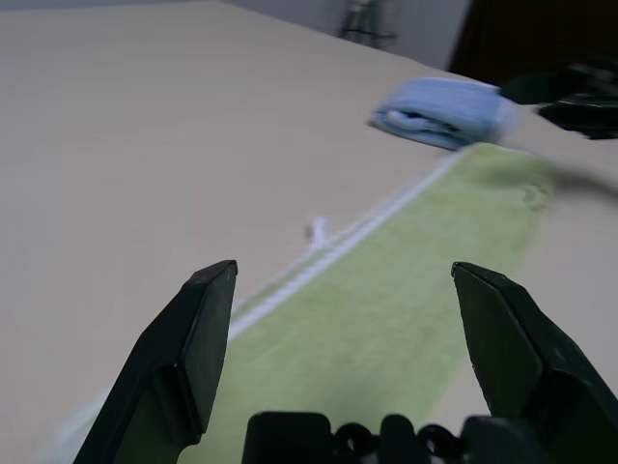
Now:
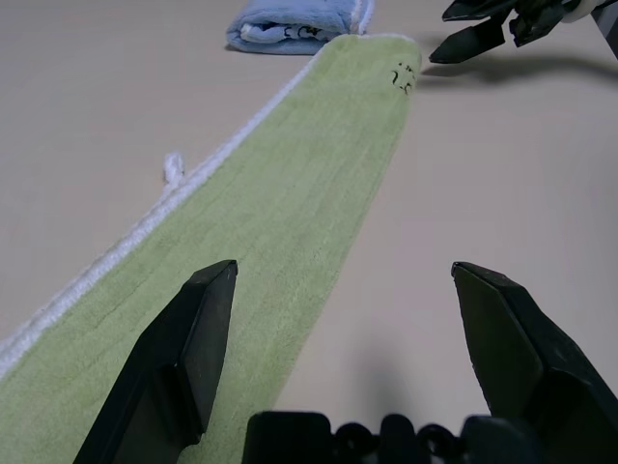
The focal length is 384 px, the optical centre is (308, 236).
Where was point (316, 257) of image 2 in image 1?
[441, 353]
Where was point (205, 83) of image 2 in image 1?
[349, 155]
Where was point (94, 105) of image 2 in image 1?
[256, 153]
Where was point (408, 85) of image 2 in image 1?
[540, 206]
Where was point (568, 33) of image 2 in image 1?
out of view
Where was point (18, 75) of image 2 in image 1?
[199, 113]
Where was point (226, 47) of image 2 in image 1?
[367, 122]
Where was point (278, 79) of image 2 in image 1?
[413, 166]
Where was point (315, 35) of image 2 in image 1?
[453, 132]
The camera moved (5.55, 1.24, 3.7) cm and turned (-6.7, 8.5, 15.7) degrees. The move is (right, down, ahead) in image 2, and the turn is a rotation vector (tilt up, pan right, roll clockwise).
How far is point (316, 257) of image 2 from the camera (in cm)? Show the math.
Match in image 1: (441, 353)
Lens distortion: small
Corrected for the turn = (441, 353) rotated by (6.7, -8.5, -15.7) degrees = (397, 272)
Parallax in x = 397 - 316 = 81 px
Pixels from centre = 397 - 308 = 89 px
Depth = (focal length · move right - pixels from centre · move ahead) / parallax = (384 · 5.55 - 89 · 3.7) / 81 = (2131.2 - 329.3) / 81 = 1801.9 / 81 = 22.2 cm
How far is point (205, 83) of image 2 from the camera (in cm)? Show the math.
Match in image 1: (349, 155)
Lens distortion: small
Corrected for the turn = (349, 155) rotated by (6.7, -8.5, -15.7) degrees = (262, 107)
Parallax in x = 262 - 205 = 57 px
Pixels from centre = 262 - 308 = -46 px
Depth = (focal length · move right - pixels from centre · move ahead) / parallax = (384 · 5.55 - (-46) · 3.7) / 57 = (2131.2 - (-170.2)) / 57 = 2301.4 / 57 = 40.4 cm
